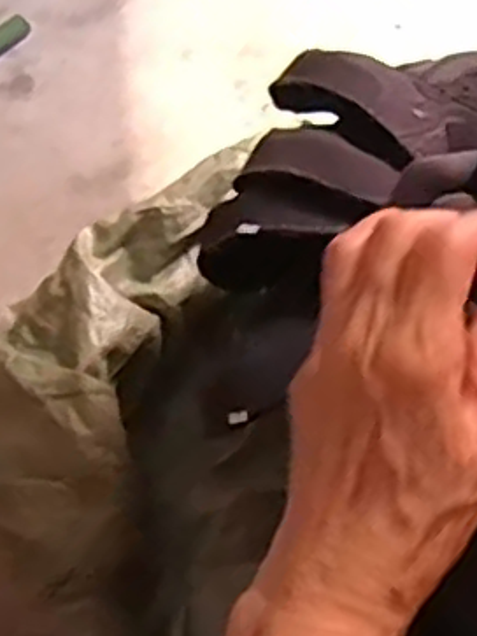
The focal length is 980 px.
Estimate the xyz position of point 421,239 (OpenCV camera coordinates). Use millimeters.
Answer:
(60, -26, 315)

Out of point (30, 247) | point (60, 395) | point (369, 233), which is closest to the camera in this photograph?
point (369, 233)

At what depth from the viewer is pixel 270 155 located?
49.6 cm

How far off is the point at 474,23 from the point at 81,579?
0.666 meters

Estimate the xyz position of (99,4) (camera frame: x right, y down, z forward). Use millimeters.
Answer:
(-151, -342, 1067)

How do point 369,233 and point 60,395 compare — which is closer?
point 369,233

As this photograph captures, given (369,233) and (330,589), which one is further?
(369,233)

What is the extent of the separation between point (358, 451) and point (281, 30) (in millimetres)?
779

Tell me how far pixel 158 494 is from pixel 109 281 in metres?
0.170

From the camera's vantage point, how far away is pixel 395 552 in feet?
0.967

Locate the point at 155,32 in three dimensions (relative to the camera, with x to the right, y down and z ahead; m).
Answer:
(-0.088, -0.303, 1.034)

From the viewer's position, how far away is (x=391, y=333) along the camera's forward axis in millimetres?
300

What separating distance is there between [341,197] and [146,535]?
349 mm

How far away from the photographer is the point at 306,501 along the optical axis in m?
0.315

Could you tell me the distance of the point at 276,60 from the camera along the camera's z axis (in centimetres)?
99.2

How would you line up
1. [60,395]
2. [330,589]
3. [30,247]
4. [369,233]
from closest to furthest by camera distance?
[330,589] → [369,233] → [60,395] → [30,247]

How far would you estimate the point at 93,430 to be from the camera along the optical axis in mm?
721

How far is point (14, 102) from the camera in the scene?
1.025m

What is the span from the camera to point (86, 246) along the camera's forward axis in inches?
30.31

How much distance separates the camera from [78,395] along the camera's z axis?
723mm

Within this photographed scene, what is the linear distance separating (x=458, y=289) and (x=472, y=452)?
0.165ft
